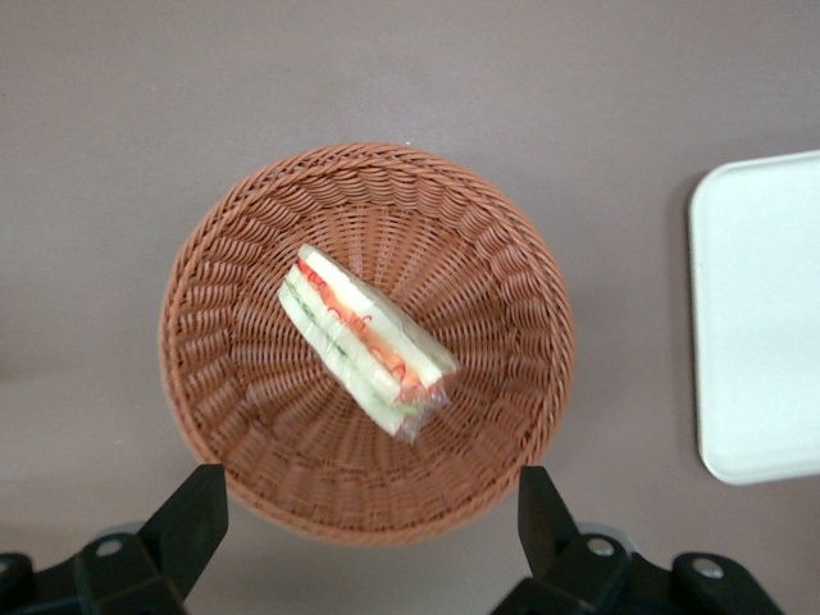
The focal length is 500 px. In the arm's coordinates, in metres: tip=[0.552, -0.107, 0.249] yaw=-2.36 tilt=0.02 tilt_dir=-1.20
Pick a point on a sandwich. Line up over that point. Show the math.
Sandwich: at (365, 338)
Spot straight below the gripper: (389, 375)
Offset right in the picture ~ -0.015 m
Offset up in the picture ~ 0.018 m
Picture right, in the arm's axes = (cos(yaw), sin(yaw)) = (cos(-2.36), sin(-2.36)) = (-0.710, -0.704)
Picture up, in the arm's axes = (-sin(yaw), cos(yaw)) = (0.704, -0.710)
Move = offset right * picture right + offset up * picture up = -0.015 * (-0.710, -0.704) + 0.018 * (0.704, -0.710) = (0.023, -0.002) m
Target = tip + move = (0.552, -0.107) + (0.023, -0.002) = (0.575, -0.109) m
Distance to move = sqrt(0.023**2 + (-0.002)**2) = 0.023 m
Lined up before the move (within 0.02 m)? 0.023 >= 0.02, so no
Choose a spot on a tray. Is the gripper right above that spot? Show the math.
Tray: at (762, 333)
Spot straight below the gripper: (389, 375)
Offset right in the picture ~ 0.305 m
Offset up in the picture ~ -0.001 m
Picture right, in the arm's axes = (cos(yaw), sin(yaw)) = (cos(-2.36), sin(-2.36)) = (-0.710, -0.704)
Picture up, in the arm's axes = (-sin(yaw), cos(yaw)) = (0.704, -0.710)
Move = offset right * picture right + offset up * picture up = 0.305 * (-0.710, -0.704) + (-0.001) * (0.704, -0.710) = (-0.217, -0.214) m
Target = tip + move = (0.552, -0.107) + (-0.217, -0.214) = (0.335, -0.321) m
Distance to move = sqrt((-0.217)**2 + (-0.214)**2) = 0.305 m
Lined up (within 0.02 m)? 0.305 >= 0.02, so no
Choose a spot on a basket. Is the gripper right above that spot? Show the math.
Basket: at (245, 386)
Spot straight below the gripper: (389, 375)
Offset right in the picture ~ -0.120 m
Offset up in the picture ~ -0.039 m
Picture right, in the arm's axes = (cos(yaw), sin(yaw)) = (cos(-2.36), sin(-2.36)) = (-0.710, -0.704)
Picture up, in the arm's axes = (-sin(yaw), cos(yaw)) = (0.704, -0.710)
Move = offset right * picture right + offset up * picture up = -0.120 * (-0.710, -0.704) + (-0.039) * (0.704, -0.710) = (0.058, 0.112) m
Target = tip + move = (0.552, -0.107) + (0.058, 0.112) = (0.610, 0.005) m
Distance to move = sqrt(0.058**2 + 0.112**2) = 0.126 m
Lined up (within 0.02 m)? 0.126 >= 0.02, so no
